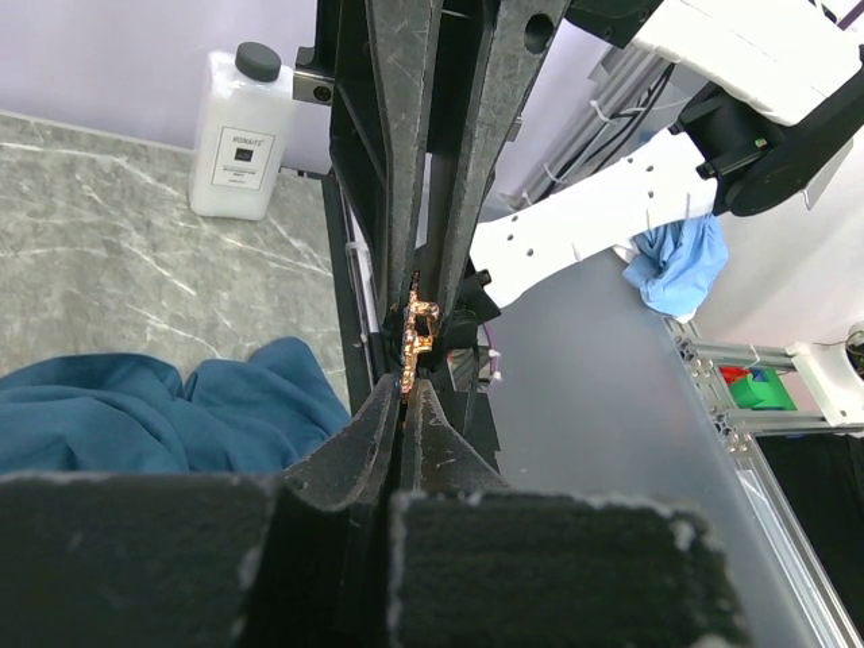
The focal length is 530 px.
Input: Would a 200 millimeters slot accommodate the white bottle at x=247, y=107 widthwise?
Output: yes
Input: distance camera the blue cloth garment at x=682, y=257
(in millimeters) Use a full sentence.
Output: In camera coordinates, the blue cloth garment at x=682, y=257 has a depth of 777 millimeters.
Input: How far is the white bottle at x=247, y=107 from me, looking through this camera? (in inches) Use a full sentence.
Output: The white bottle at x=247, y=107 lies at roughly 17.6 inches from the camera.
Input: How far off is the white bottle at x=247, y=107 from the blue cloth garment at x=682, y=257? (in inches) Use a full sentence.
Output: Measured point to point, the blue cloth garment at x=682, y=257 and the white bottle at x=247, y=107 are 24.7 inches apart.
